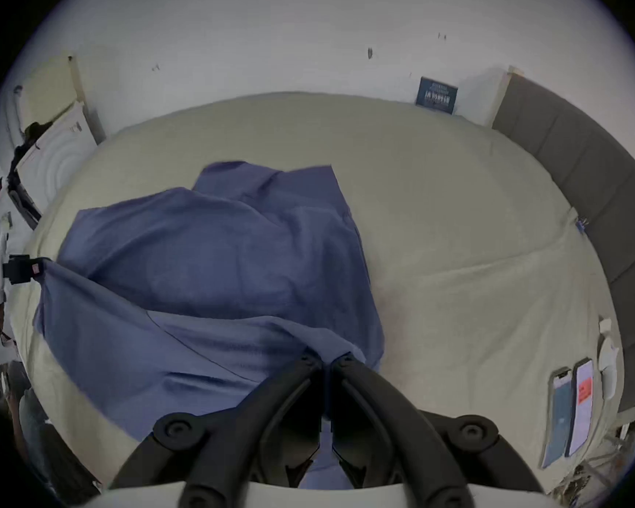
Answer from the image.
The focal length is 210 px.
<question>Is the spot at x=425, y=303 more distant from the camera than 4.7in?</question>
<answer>yes</answer>
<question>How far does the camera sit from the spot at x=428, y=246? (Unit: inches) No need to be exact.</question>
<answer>9in</answer>
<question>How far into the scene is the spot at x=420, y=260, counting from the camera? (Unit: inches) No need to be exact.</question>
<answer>8in</answer>
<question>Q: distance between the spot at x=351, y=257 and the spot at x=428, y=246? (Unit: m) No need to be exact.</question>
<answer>0.10m</answer>
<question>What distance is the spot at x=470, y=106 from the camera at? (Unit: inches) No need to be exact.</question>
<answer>23in</answer>
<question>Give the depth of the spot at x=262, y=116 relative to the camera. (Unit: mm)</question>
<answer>473mm</answer>
